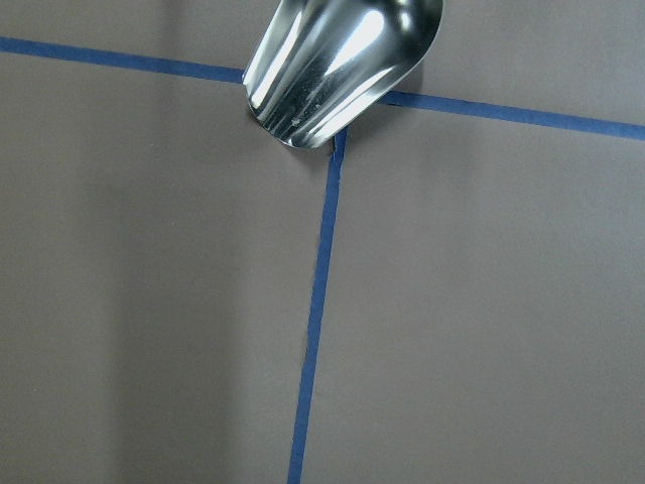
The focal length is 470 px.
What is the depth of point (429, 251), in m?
0.345
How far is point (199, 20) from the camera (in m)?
0.326
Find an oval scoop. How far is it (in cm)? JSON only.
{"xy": [330, 55], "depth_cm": 31.0}
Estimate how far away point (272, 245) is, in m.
0.341
